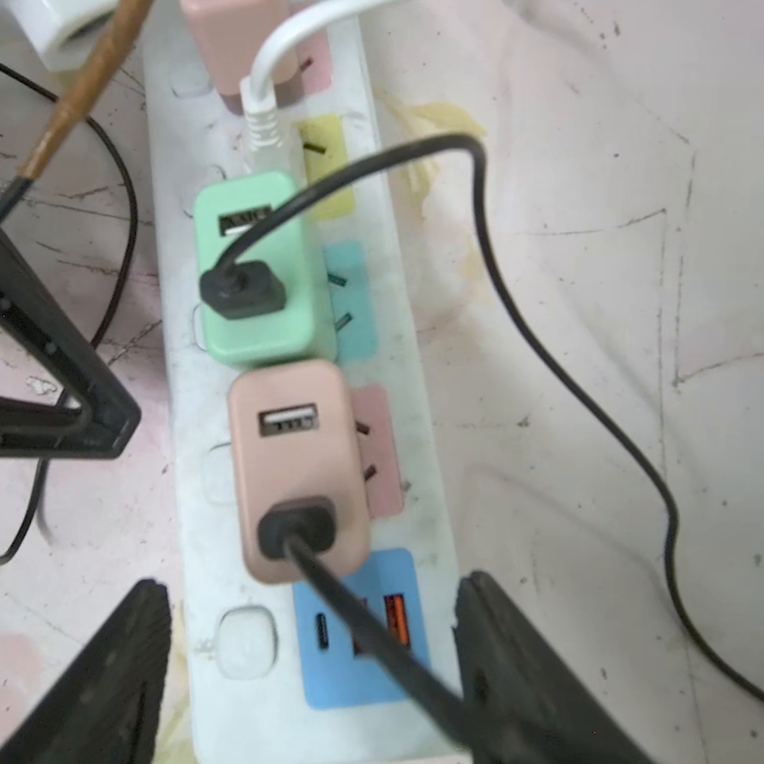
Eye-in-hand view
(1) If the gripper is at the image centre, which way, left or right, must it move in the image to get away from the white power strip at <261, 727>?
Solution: Right
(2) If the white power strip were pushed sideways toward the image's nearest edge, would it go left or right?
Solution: Left
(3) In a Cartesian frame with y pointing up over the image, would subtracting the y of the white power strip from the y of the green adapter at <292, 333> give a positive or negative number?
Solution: Positive
